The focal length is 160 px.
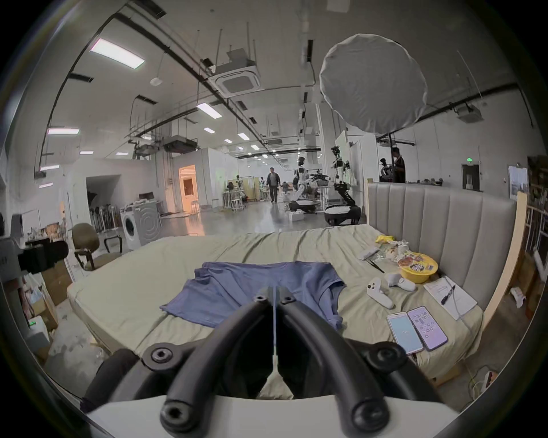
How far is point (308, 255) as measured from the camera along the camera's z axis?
2.719ft

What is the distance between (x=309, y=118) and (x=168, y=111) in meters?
6.673

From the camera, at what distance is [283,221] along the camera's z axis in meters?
3.900

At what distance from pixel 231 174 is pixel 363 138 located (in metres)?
6.472

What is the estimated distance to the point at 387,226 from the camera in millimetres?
890

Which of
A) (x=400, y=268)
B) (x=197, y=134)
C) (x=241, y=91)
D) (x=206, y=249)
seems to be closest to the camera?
(x=400, y=268)

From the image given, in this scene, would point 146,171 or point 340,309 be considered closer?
point 340,309

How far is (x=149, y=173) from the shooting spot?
20.592 feet

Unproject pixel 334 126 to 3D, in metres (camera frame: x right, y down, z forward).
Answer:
(2.342, -3.606, 5.385)

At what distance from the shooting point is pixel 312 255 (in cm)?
82.5

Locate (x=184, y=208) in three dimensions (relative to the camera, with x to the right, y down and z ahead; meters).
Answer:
(-4.347, -0.512, 7.079)

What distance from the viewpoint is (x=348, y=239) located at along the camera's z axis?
0.974 m

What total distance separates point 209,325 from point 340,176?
2918mm

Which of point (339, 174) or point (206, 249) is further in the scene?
point (339, 174)

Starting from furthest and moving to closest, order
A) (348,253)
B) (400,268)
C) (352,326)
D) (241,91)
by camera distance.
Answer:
(241,91)
(348,253)
(400,268)
(352,326)

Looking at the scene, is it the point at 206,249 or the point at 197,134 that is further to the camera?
the point at 197,134

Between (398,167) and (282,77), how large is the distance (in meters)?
5.241

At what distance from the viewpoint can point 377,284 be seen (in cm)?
44.7

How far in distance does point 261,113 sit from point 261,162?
8.701 ft

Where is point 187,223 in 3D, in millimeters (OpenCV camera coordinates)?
(-2828, 138, 4776)

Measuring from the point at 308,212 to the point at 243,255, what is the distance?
356.1cm

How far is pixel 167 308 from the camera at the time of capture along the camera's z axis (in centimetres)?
43.7

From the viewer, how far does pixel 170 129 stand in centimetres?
611.2
